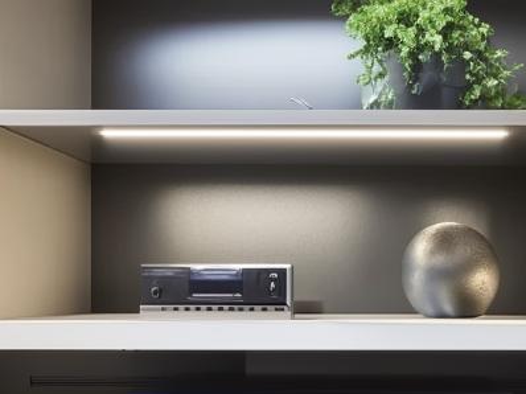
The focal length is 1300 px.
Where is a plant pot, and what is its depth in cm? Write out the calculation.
Location: (427, 86)
Opposite edges: (362, 90), (465, 83)
Size in the image = sqrt((465 - 362)**2 + (90 - 83)**2) = 103 px
True size ~ 14.7 cm
Distance = focal length * true size / size in the image = 1300 * 14.7 / 103 = 185.5 cm
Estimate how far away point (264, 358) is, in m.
2.09
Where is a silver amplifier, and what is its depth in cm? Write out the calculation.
Location: (218, 288)
Opposite edges: (142, 287), (292, 291)
Size in the image = sqrt((292 - 142)**2 + (291 - 287)**2) = 150 px
True size ~ 20.9 cm
Distance = focal length * true size / size in the image = 1300 * 20.9 / 150 = 181.1 cm
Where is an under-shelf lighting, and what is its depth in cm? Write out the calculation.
Location: (301, 135)
Opposite edges: (99, 131), (508, 135)
Size in the image = sqrt((508 - 99)**2 + (135 - 131)**2) = 409 px
True size ~ 57.0 cm
Distance = focal length * true size / size in the image = 1300 * 57.0 / 409 = 181.2 cm
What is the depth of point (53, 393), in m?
2.09
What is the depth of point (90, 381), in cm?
209.1
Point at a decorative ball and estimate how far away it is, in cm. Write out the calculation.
Location: (450, 271)
Opposite edges: (405, 251), (496, 291)
Size in the image = sqrt((496 - 405)**2 + (291 - 251)**2) = 99 px
True size ~ 14.2 cm
Distance = focal length * true size / size in the image = 1300 * 14.2 / 99 = 186.5 cm
